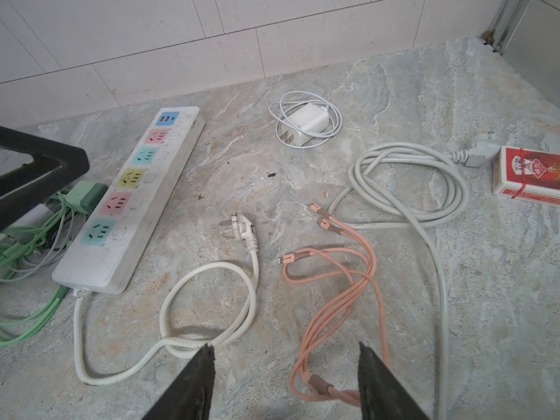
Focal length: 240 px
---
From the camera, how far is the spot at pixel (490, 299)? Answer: In camera coordinates, the spot at pixel (490, 299) has a depth of 21 cm.
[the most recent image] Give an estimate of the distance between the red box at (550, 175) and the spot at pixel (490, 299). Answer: A straight line from the red box at (550, 175) to the spot at pixel (490, 299) would be 15 cm long.
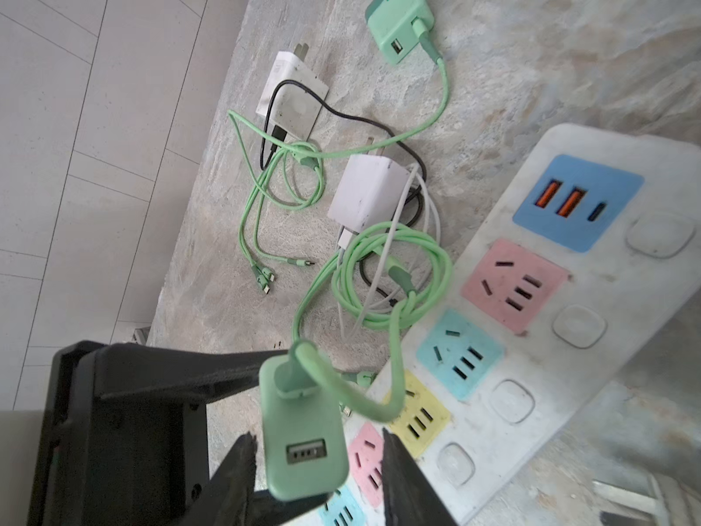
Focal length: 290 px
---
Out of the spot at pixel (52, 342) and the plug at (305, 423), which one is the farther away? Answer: Of the pair the spot at pixel (52, 342) and the plug at (305, 423), the one farther out is the spot at pixel (52, 342).
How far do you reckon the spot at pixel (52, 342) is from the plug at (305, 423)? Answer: As the crow flies, the spot at pixel (52, 342) to the plug at (305, 423) is 67 cm.
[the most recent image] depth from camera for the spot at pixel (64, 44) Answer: The spot at pixel (64, 44) appears at a camera distance of 40 cm.
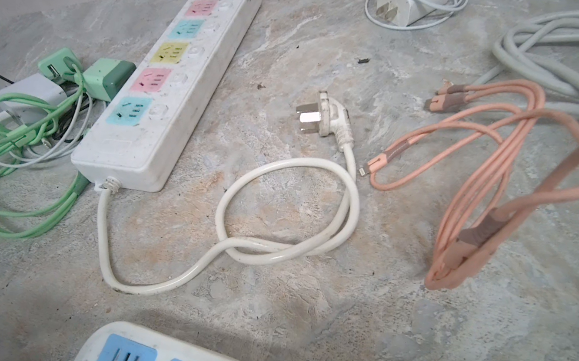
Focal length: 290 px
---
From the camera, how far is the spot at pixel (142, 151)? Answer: The depth of the spot at pixel (142, 151) is 24 cm.
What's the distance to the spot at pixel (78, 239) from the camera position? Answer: The image puts the spot at pixel (78, 239) at a depth of 23 cm.
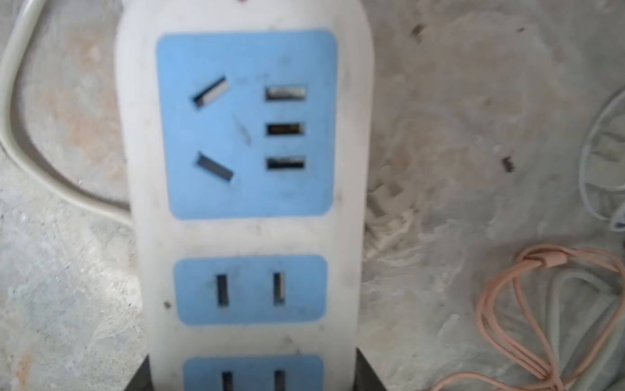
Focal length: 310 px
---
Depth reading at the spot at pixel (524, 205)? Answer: In this image, the depth of the spot at pixel (524, 205) is roughly 25 cm.
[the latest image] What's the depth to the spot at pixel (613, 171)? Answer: The z-distance from the camera to the spot at pixel (613, 171) is 24 cm.
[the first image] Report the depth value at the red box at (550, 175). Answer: Along the camera's viewing axis, the red box at (550, 175) is 25 cm out.
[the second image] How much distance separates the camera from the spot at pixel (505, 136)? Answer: Measured from the camera, the spot at pixel (505, 136) is 20 cm away.
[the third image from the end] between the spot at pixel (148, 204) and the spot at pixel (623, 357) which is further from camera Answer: Of the spot at pixel (148, 204) and the spot at pixel (623, 357), the one farther from the camera is the spot at pixel (148, 204).
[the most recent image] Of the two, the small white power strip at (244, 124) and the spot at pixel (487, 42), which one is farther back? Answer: Of the small white power strip at (244, 124) and the spot at pixel (487, 42), the more distant from the viewpoint is the spot at pixel (487, 42).
